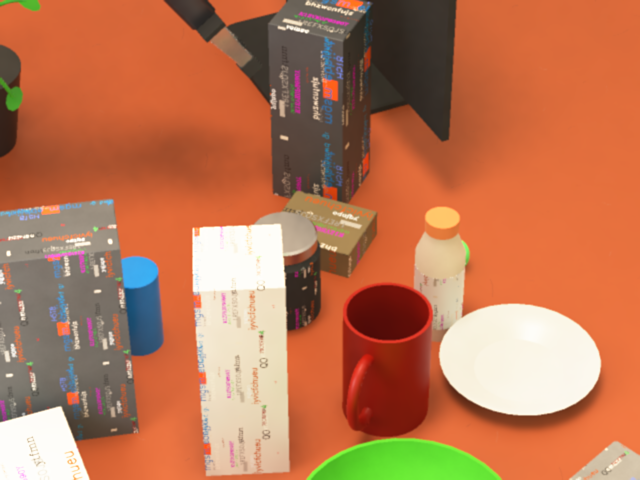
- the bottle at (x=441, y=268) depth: 1.49 m
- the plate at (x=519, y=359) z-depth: 1.52 m
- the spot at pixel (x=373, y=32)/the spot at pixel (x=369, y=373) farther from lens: the spot at pixel (x=373, y=32)
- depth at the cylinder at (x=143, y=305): 1.49 m
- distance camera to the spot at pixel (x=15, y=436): 1.38 m
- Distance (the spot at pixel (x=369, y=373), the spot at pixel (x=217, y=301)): 0.18 m
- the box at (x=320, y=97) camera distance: 1.61 m
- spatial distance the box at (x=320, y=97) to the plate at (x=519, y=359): 0.31 m
